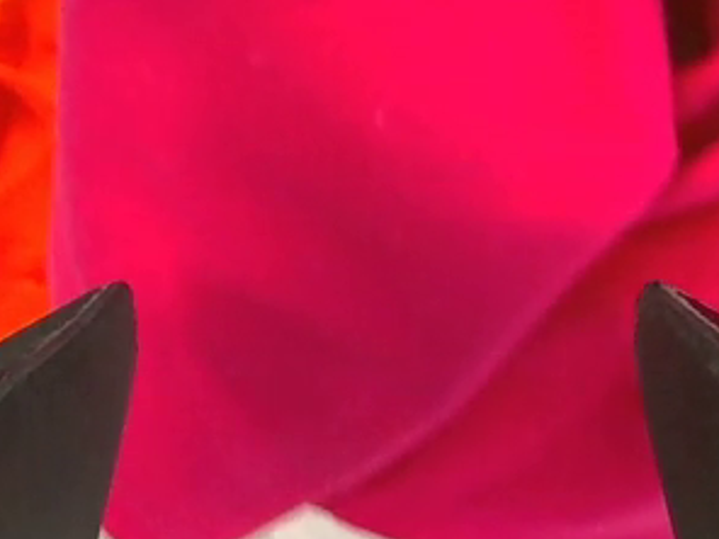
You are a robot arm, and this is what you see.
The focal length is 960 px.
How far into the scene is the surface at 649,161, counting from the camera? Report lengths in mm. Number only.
150
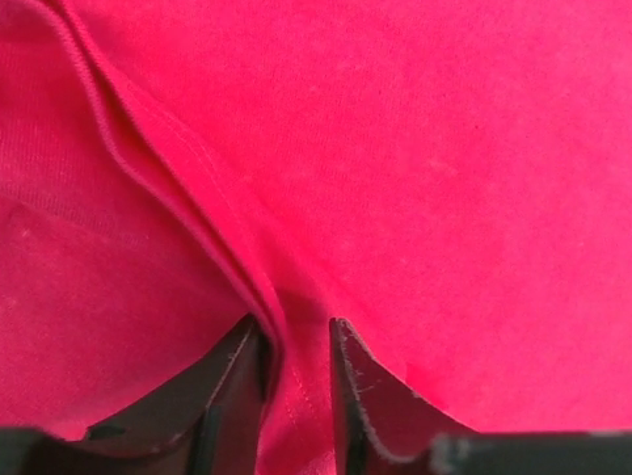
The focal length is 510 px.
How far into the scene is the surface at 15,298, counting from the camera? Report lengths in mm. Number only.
134
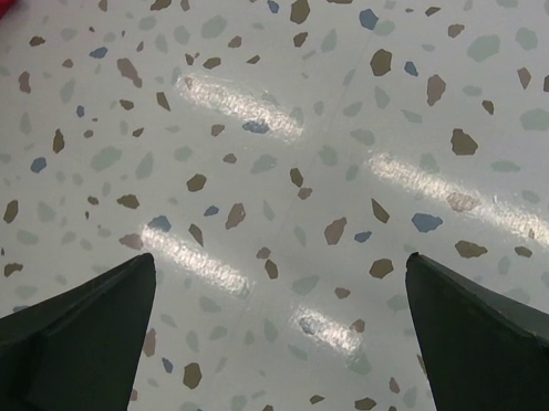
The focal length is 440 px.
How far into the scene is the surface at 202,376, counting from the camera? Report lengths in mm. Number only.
312
